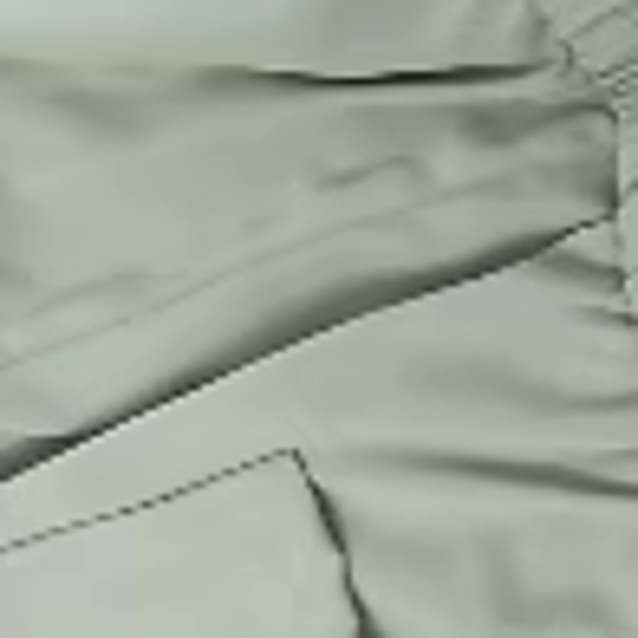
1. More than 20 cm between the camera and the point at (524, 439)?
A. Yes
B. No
A
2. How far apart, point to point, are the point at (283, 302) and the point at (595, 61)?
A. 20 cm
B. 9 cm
B
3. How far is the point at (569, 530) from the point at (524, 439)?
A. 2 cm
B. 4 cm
A
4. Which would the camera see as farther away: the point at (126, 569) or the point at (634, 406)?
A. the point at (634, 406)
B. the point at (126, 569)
B
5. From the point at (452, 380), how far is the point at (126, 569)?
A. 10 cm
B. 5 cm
A
